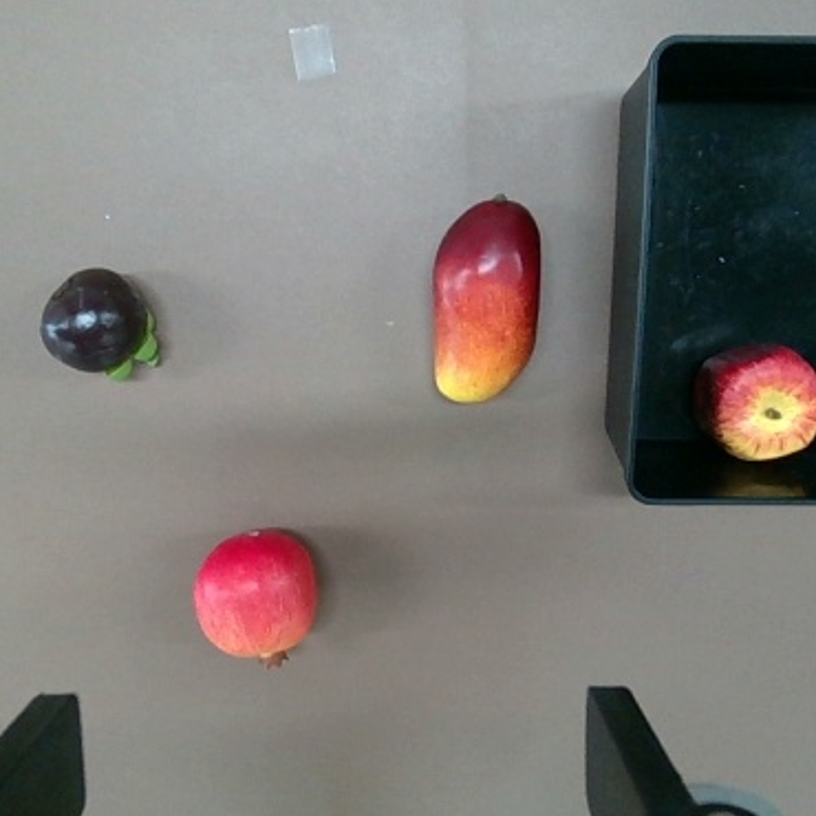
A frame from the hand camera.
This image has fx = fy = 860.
Prompt: How does the arm need to move the fingertips, in the gripper frame, to reach the box seen at 634,270?
Response: 5.4 inches right, 3.9 inches up, 11.8 inches forward.

